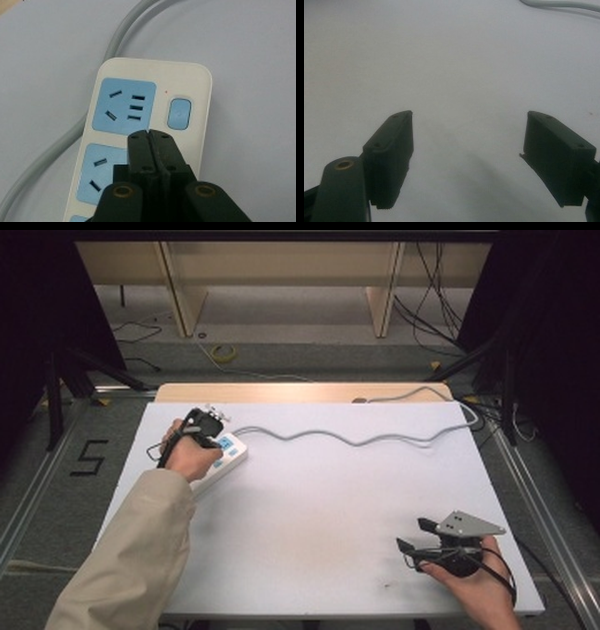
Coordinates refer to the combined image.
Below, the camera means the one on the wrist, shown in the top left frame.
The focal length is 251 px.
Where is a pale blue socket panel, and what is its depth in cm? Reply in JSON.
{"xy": [122, 105], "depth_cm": 15.0}
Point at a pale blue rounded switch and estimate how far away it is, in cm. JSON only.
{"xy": [180, 114], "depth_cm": 14.1}
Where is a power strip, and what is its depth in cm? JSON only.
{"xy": [149, 99], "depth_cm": 14.7}
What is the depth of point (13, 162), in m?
0.193
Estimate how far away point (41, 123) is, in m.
0.195
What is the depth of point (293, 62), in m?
0.162
